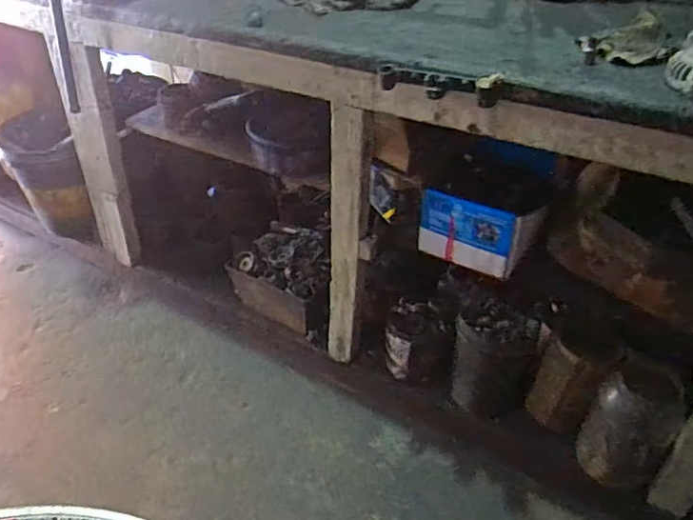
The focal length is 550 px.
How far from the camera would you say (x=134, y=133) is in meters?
1.657

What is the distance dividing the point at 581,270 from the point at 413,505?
1.920ft

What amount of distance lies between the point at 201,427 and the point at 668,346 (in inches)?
38.89

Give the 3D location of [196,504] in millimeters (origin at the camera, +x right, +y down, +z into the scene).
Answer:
(-311, 506, 1141)

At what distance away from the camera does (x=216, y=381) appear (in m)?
1.436

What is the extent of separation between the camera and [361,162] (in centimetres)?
103.2

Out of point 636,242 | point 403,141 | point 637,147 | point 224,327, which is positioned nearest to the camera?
point 637,147

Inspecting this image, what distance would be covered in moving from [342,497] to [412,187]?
2.202 feet

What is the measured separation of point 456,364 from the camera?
4.062 feet

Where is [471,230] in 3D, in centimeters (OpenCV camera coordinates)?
(23.0, -5.5, 102.3)

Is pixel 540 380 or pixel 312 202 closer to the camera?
pixel 540 380

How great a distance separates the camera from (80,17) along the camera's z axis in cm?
124.2

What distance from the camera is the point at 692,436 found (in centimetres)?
100.1

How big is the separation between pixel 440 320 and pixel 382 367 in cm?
21.0

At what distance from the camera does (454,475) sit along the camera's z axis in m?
1.181

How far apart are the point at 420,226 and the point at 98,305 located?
105.6cm

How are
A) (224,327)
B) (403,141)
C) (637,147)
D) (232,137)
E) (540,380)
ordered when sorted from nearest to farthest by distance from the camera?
(637,147), (403,141), (540,380), (232,137), (224,327)

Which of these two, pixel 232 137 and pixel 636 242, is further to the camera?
pixel 232 137

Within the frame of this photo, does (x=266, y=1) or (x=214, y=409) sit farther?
(x=214, y=409)

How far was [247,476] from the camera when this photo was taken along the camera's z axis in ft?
3.946

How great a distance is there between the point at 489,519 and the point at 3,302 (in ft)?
4.796

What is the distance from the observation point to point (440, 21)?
104.7 centimetres

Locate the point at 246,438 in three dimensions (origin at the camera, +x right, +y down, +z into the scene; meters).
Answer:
(-0.235, 0.417, 1.290)
